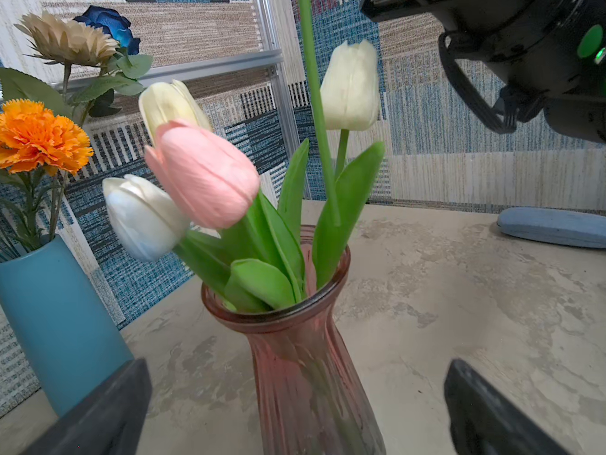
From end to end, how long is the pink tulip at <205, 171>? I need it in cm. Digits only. 4.4
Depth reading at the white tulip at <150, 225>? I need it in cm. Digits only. 14.8
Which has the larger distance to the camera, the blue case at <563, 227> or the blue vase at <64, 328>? blue case
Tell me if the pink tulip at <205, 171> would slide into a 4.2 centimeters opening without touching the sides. yep
